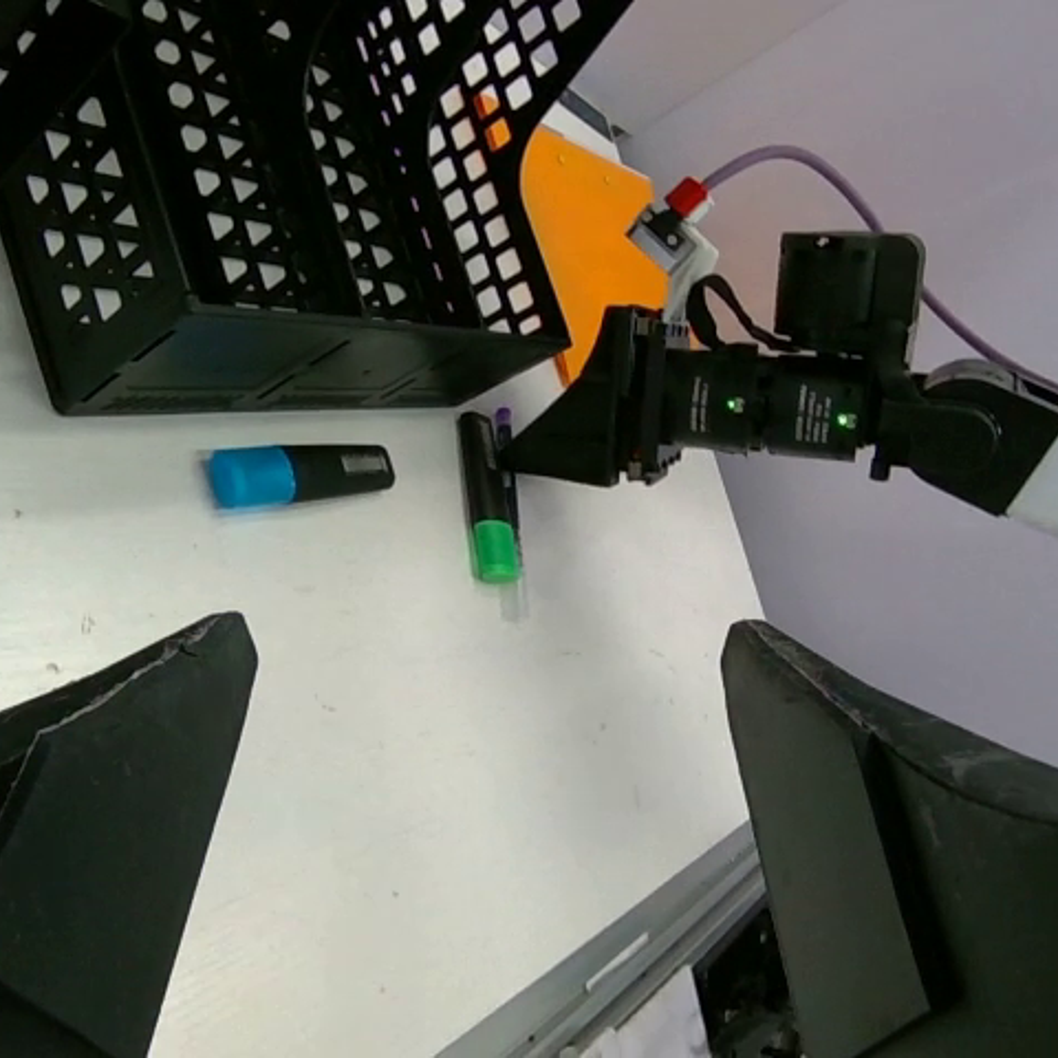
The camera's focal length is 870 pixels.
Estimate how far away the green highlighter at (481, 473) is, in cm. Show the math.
True span ≈ 10.6 cm
Opposite edges: (471, 412), (499, 582)
Apparent span = √((499 - 471)² + (582 - 412)²) = 172 px
Depth = focal length · true span / apparent span = 870 · 10.6 / 172 = 53.6 cm
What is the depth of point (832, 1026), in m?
0.099
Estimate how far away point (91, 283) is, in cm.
29.9
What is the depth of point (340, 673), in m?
0.393
